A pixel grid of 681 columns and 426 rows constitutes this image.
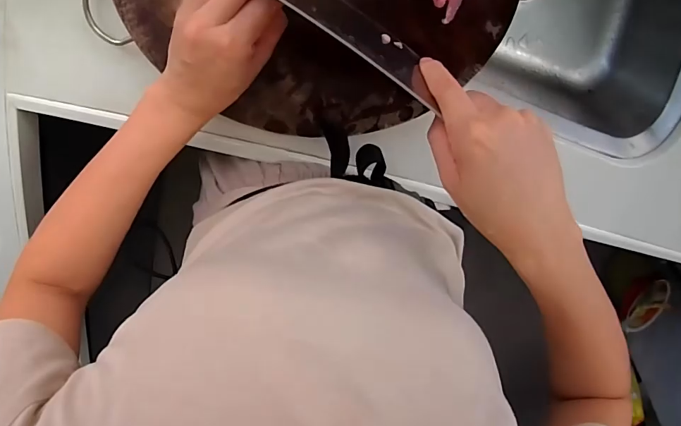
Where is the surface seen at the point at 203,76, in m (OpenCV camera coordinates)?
(-0.088, -0.090, 0.265)

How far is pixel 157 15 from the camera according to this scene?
290 mm

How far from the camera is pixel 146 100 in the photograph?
292 mm

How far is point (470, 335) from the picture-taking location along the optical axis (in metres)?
0.25

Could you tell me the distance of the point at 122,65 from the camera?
34.7cm

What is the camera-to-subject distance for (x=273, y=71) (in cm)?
32.9

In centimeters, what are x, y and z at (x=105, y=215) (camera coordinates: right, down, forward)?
(-17.5, 0.4, 29.3)

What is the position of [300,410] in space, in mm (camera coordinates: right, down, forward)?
(-13, 85, 174)

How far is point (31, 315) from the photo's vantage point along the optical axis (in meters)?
0.25

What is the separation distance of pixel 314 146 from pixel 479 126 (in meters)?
0.20

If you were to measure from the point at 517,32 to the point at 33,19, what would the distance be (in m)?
0.62

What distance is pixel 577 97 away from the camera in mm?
556

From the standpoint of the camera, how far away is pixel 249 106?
1.126ft

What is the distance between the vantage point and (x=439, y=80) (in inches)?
10.25
